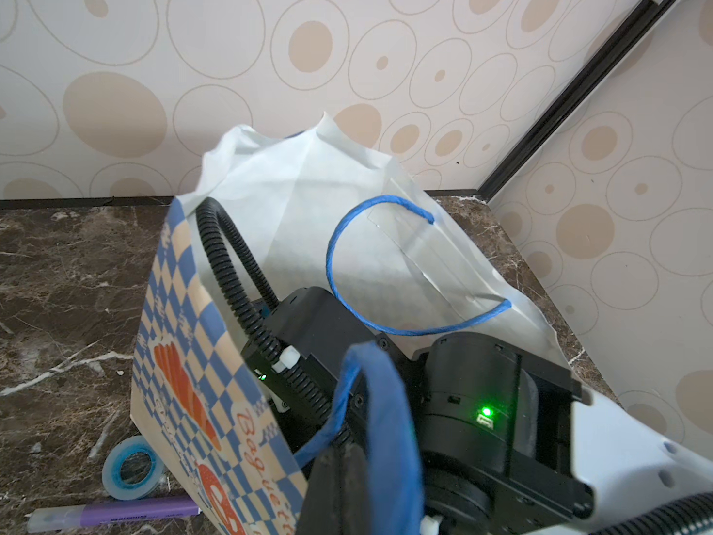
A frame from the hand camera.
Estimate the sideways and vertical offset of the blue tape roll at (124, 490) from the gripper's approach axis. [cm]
Aligning the claw with the blue tape roll at (124, 490) in the gripper's frame takes 19.3 cm left and 20.1 cm down.
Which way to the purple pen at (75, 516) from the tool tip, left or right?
Confirmed: left.
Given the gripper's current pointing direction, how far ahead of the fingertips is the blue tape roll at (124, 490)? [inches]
That'd be 4.7 in.
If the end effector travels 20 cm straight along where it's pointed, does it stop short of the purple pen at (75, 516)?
no
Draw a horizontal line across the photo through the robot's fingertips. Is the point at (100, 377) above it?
Yes.
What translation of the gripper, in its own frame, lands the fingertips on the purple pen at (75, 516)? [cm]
Measured from the fingertips in the end effector's frame, the purple pen at (75, 516) lies 22.2 cm left, 20.2 cm down and 9.8 cm forward.
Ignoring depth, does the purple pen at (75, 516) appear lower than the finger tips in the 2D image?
Yes.
